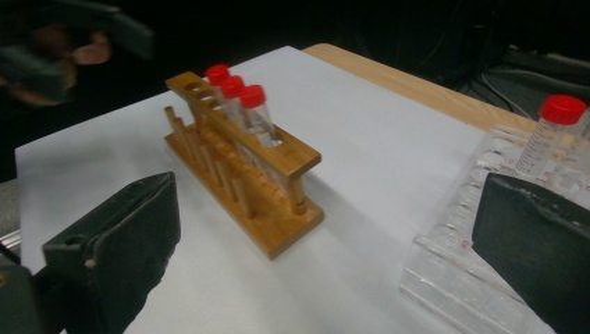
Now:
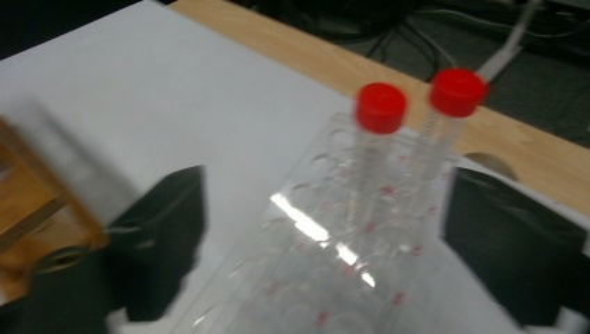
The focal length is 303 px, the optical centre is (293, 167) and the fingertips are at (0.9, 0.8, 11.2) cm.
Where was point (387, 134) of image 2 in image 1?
[568, 125]
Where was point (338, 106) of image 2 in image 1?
[466, 131]
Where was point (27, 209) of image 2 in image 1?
[307, 158]
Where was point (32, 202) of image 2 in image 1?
[308, 155]
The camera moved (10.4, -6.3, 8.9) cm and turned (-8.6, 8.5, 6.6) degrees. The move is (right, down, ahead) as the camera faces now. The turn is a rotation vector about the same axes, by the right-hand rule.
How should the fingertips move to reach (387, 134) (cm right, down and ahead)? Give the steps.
Match in image 1: (568, 125)
Lens distortion: small
Corrected for the turn = (568, 125) rotated by (8.6, -8.5, -6.6) degrees = (495, 58)
Shift in x = 495 - 387 = 108 px
Pixels from centre = 495 - 293 = 202 px
Depth = (focal length · move right - pixels from centre · move ahead) / shift = (303 · 10.4 - 202 · 8.9) / 108 = (3151.2 - 1797.8) / 108 = 1353.4 / 108 = 12.5 cm
Right of the camera = (x - centre x) · depth / focal length = (387 - 293) · 12.5 / 303 = 3.9 cm
Down from the camera = (y - centre y) · depth / focal length = (134 - 167) · 12.5 / 303 = -1.4 cm
From the fingertips = (right, down, depth) - fingertips = (3.9, -1.4, 12.5) - (0.9, 0.8, 11.2) = (3.0, -2.2, 1.3) cm
Would closing now pinch that exact spot? no
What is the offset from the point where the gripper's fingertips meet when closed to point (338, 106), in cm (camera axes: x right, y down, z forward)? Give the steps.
Match in image 1: (466, 131)
Lens distortion: small
Corrected for the turn = (466, 131) rotated by (8.6, -8.5, -6.6) degrees = (408, 71)
Shift in x = 408 - 338 = 70 px
Pixels from centre = 408 - 293 = 115 px
Depth = (focal length · move right - pixels from centre · move ahead) / shift = (303 · 10.4 - 115 · 8.9) / 70 = (3151.2 - 1023.5) / 70 = 2127.7 / 70 = 30.4 cm
Right of the camera = (x - centre x) · depth / focal length = (338 - 293) · 30.4 / 303 = 4.5 cm
Down from the camera = (y - centre y) · depth / focal length = (106 - 167) · 30.4 / 303 = -6.1 cm
From the fingertips = (right, down, depth) - fingertips = (4.5, -6.1, 30.4) - (0.9, 0.8, 11.2) = (3.6, -6.9, 19.2) cm
Would closing now pinch that exact spot? no
